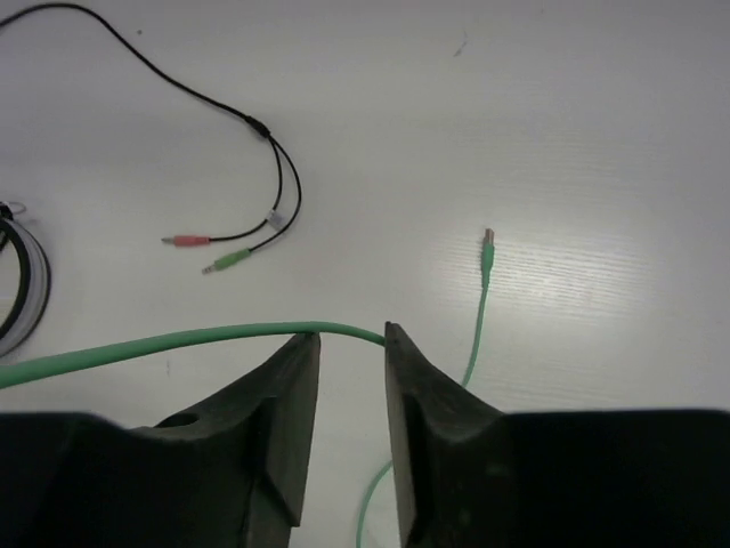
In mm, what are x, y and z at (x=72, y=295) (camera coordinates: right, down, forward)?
(-280, 17, 424)

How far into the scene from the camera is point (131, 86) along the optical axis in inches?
18.53

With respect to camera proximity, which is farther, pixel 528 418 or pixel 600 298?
pixel 600 298

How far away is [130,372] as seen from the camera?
395mm

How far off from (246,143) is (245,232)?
91mm

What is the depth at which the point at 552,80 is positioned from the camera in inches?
15.22

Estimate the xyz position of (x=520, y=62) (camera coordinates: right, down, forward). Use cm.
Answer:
(13.6, -19.1, 39.6)

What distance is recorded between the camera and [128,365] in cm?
39.7

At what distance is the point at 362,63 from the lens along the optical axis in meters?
0.426

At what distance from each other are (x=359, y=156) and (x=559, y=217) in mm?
177

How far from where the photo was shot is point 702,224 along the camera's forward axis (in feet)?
1.106

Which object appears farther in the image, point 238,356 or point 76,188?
point 76,188

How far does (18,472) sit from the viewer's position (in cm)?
3.1

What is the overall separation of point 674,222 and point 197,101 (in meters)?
0.441

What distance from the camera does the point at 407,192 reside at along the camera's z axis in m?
0.387

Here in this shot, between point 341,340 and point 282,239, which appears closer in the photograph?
point 341,340

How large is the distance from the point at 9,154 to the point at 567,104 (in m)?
0.563
